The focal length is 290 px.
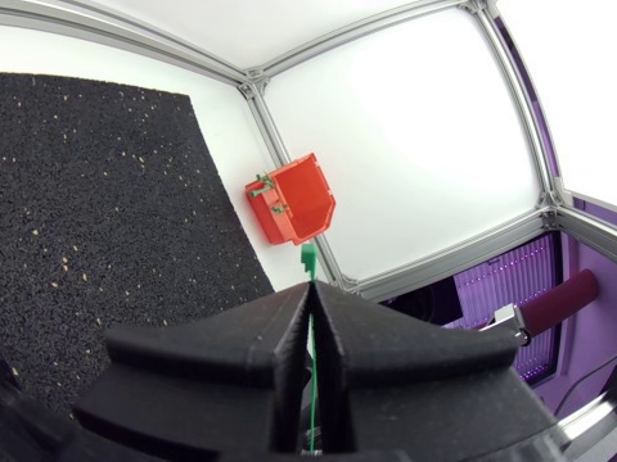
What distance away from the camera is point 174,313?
276 millimetres

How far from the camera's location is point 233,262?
1.384 ft

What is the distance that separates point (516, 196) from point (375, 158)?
469 mm

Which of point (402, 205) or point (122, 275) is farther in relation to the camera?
point (402, 205)

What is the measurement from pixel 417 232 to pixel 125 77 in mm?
811

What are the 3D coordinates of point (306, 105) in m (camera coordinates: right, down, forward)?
(-0.006, -0.355, 0.775)

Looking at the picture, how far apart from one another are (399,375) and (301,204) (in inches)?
27.62

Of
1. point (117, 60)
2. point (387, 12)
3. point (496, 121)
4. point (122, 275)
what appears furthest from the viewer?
point (496, 121)

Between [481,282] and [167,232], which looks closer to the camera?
[167,232]

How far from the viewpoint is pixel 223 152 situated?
53.6cm

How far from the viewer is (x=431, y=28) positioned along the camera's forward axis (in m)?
0.633

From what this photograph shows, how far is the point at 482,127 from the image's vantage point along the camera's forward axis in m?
0.697

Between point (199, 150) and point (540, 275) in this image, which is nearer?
point (199, 150)

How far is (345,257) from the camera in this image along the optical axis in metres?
0.892

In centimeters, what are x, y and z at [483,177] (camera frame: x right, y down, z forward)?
(51.8, -14.9, 74.0)

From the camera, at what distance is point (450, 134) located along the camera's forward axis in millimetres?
724

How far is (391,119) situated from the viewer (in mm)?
744

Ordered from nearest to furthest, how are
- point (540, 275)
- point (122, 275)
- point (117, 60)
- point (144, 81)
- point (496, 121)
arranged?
point (122, 275)
point (117, 60)
point (144, 81)
point (496, 121)
point (540, 275)

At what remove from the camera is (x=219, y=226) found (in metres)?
0.418

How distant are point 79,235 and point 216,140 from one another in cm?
37.3

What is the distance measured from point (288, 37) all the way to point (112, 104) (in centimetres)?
53.3

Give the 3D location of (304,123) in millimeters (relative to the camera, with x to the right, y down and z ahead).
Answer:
(-13, -306, 793)

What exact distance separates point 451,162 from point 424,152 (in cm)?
8.7
